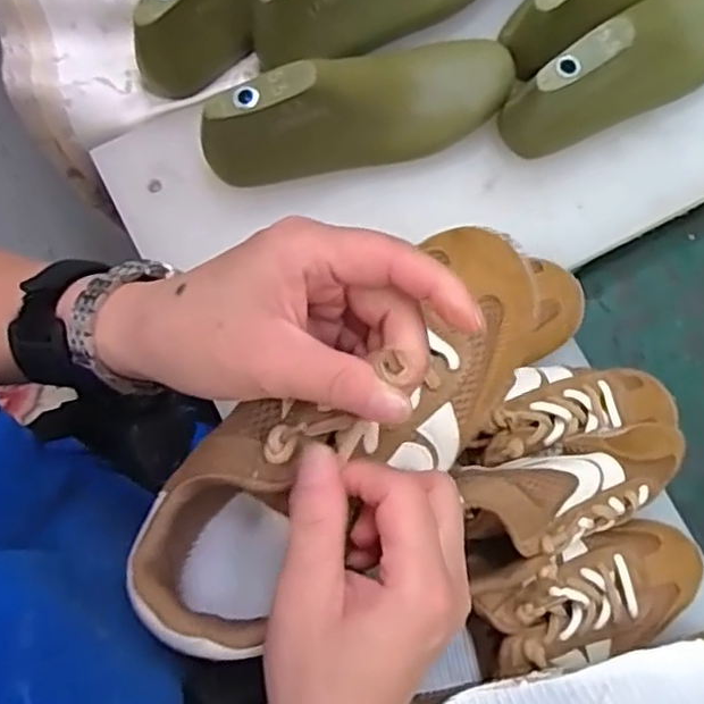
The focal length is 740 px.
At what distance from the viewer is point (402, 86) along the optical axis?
1.639 feet

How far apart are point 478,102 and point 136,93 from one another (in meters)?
0.253

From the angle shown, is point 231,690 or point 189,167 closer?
point 231,690

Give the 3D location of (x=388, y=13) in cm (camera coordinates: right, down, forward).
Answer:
(2.7, -25.1, 53.5)

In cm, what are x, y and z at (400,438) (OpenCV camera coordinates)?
(2.0, 3.5, 30.3)

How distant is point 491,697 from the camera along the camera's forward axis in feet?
1.220

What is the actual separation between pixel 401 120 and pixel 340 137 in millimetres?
46

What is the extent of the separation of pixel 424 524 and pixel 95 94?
43.4 centimetres

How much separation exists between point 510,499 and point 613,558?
120 millimetres

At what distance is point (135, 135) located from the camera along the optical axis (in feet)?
1.773

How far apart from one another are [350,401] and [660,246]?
17.04 inches

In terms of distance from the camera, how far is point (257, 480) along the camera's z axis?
0.290 m

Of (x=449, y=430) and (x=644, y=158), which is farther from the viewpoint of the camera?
(x=644, y=158)

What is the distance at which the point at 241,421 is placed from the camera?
301 mm

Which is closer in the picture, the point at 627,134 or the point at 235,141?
the point at 235,141

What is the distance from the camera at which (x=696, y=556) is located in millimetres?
483

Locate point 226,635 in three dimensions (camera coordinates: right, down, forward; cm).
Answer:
(-4.8, 10.8, 28.8)

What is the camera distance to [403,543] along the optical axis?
0.830ft

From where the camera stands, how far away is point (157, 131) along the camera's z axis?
0.538 meters

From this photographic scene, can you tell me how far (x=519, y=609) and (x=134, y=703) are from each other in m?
0.240

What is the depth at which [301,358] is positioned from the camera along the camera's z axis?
250mm

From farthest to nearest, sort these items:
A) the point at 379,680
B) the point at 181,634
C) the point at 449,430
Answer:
the point at 449,430 > the point at 181,634 > the point at 379,680

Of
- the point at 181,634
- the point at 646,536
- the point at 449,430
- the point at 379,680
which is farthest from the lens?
the point at 646,536
